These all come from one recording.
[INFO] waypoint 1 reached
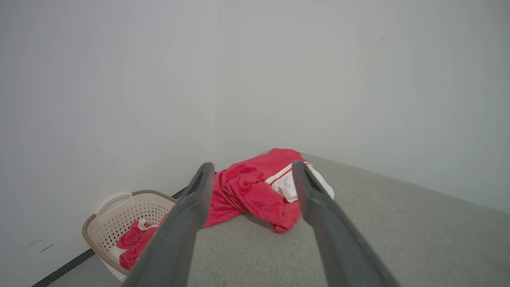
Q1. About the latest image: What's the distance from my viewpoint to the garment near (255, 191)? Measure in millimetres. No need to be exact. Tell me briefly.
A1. 303 mm.

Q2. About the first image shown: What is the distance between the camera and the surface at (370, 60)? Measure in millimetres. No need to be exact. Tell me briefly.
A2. 565 mm, roughly.

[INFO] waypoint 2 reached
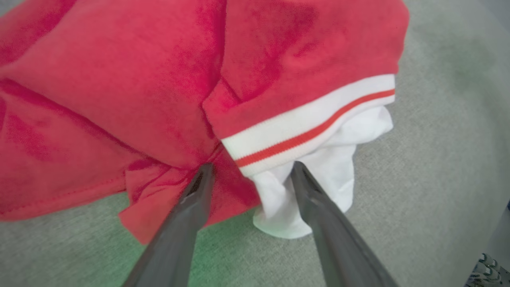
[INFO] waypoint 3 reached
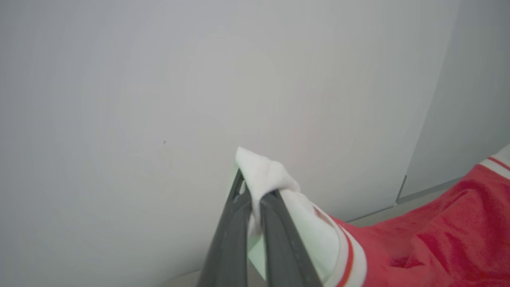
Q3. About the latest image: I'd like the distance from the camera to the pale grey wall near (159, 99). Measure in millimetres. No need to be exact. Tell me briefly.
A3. Approximately 395 mm.

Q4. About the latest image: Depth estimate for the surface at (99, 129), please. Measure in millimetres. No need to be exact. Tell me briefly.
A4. Around 393 mm.

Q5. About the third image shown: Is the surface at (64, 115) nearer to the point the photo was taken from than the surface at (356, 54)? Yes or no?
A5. yes

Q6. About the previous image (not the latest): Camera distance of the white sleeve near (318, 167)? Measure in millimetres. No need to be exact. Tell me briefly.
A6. 106 mm, roughly.

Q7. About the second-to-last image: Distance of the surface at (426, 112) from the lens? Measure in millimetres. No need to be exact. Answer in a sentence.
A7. I'd estimate 177 mm.

